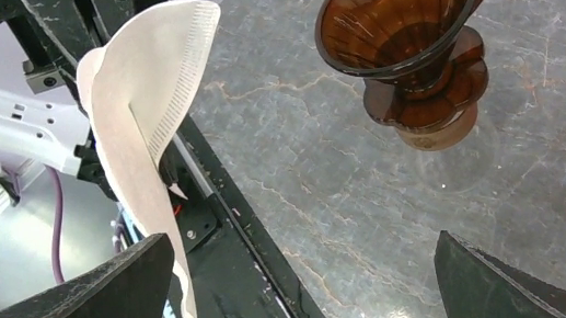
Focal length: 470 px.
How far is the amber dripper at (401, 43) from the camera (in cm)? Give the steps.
True size ≈ 12.2 cm
Endpoints: (315, 36), (483, 50)
Size in pixels = √((483 - 315)² + (50 - 36)²) = 169 px
Distance = focal length · true size / size in pixels = 470 · 12.2 / 169 = 33.9 cm
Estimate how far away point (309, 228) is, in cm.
50.7
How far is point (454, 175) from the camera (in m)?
0.456
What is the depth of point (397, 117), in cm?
34.5
